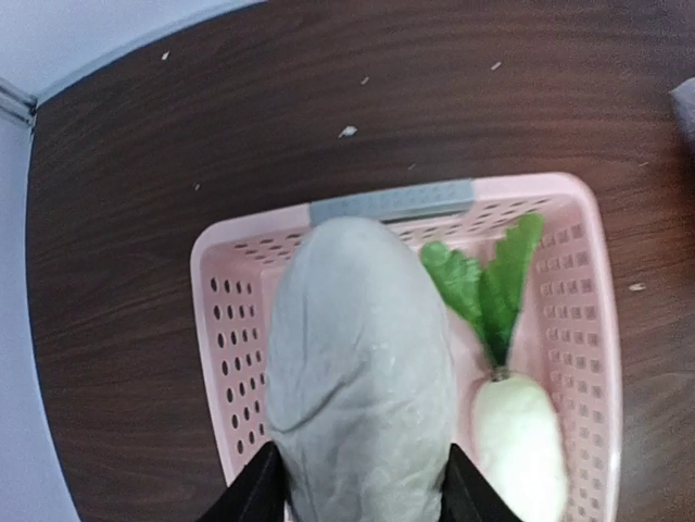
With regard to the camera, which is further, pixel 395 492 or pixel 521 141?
pixel 521 141

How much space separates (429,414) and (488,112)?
25.0cm

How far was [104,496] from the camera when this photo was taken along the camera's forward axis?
0.821 ft

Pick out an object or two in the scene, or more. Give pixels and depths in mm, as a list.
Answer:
- white radish (519, 440): 183 mm
- pink basket (391, 203): 169 mm

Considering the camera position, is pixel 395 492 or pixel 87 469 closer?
pixel 395 492

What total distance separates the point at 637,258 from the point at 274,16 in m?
0.382

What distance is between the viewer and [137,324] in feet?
0.856

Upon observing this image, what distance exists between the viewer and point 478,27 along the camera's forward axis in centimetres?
26.3

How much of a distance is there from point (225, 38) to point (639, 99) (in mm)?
394

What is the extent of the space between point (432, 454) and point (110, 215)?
0.320 metres

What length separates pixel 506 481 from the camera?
7.19 inches

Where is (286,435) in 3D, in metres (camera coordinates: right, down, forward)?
(-0.018, 0.042, 0.087)

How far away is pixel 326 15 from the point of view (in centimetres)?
27.5

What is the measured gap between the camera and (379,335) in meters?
0.080

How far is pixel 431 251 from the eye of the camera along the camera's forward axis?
0.792ft

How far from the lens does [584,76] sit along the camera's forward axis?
0.252m

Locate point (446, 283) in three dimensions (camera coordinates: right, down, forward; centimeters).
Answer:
(6.0, 0.7, 23.9)

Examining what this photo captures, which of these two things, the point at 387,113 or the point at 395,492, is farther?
the point at 387,113
